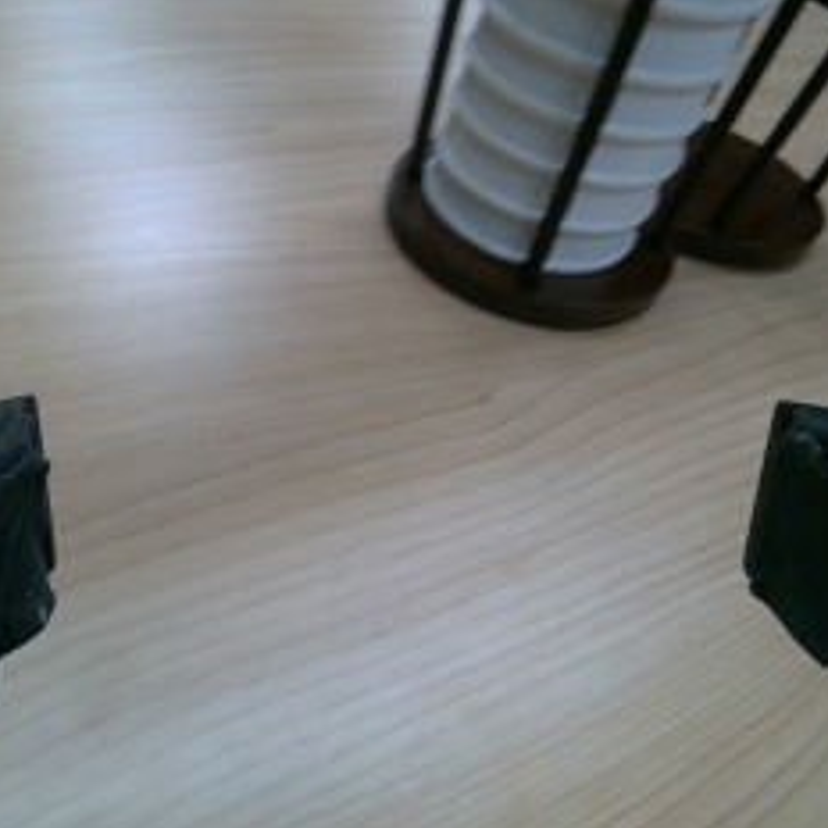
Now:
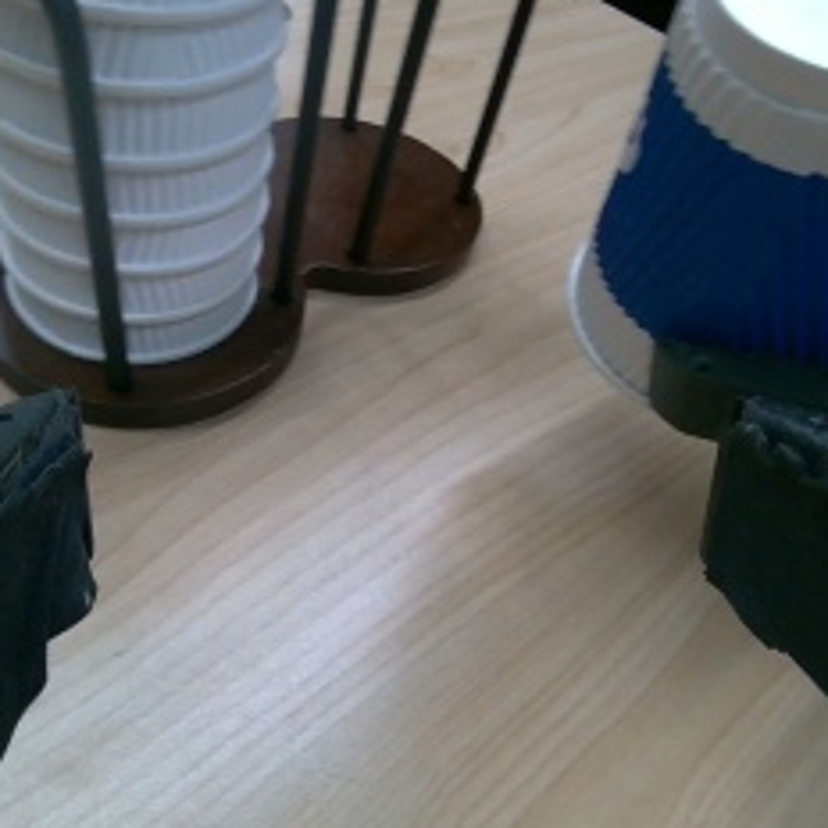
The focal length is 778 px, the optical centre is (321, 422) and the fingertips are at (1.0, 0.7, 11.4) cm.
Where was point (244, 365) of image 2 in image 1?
[629, 290]
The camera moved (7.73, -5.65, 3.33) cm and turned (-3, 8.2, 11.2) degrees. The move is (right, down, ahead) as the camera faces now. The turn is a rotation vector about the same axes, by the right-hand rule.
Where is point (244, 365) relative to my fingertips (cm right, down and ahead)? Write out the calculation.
Match in image 1: (629, 290)
Lens distortion: small
With the camera's turn undone = (629, 290) rotated by (3, -8.2, -11.2) degrees = (476, 209)
Disparity in x = 476 - 244 = 232 px
Pixels from centre = 476 - 321 = 155 px
Depth = (focal length * move right - pixels from centre * move ahead) / disparity = (778 * 7.73 - 155 * 3.33) / 232 = (6013.94 - 516.15) / 232 = 5497.79 / 232 = 23.7 cm
Right of the camera = (x - centre x) * depth / focal length = (244 - 321) * 23.7 / 778 = -2.3 cm
Down from the camera = (y - centre y) * depth / focal length = (365 - 422) * 23.7 / 778 = -1.7 cm
Offset = (right, down, depth) - fingertips = (-2.3, -1.7, 23.7) - (1.0, 0.7, 11.4) = (-3.3, -2.4, 12.3) cm
Between the fingers? no
